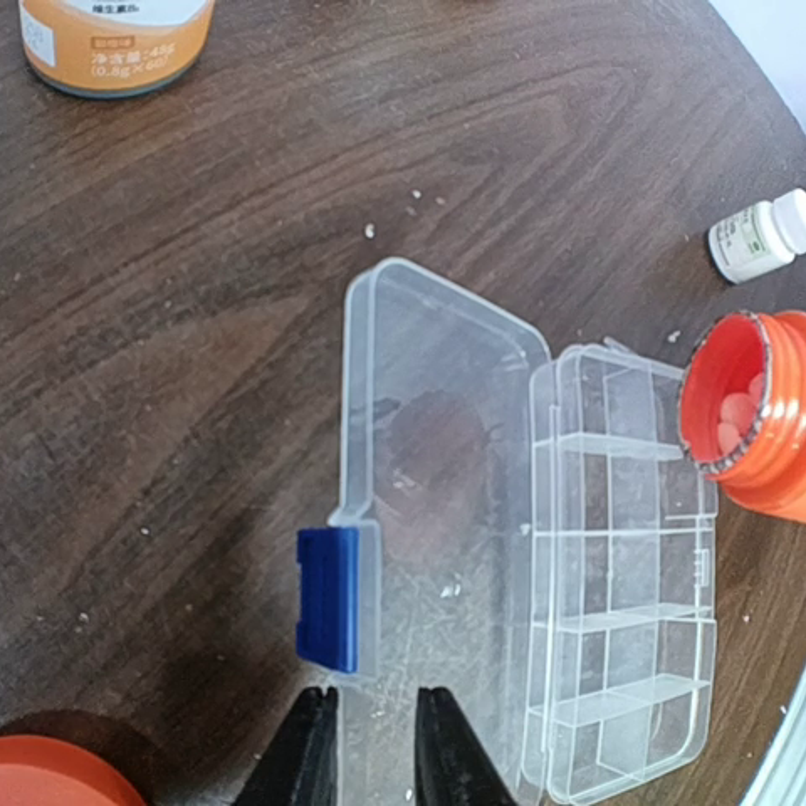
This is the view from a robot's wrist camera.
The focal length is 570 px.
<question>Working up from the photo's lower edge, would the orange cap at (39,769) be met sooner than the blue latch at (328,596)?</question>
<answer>yes</answer>
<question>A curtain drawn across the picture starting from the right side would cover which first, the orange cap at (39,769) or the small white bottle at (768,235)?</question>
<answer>the small white bottle</answer>
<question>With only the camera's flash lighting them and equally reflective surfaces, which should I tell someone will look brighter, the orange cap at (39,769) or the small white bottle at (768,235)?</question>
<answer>the orange cap</answer>
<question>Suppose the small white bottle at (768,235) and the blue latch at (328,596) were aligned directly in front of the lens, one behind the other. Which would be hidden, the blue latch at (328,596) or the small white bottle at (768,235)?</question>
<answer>the small white bottle</answer>
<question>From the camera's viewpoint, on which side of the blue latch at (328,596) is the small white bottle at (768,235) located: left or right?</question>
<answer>right</answer>
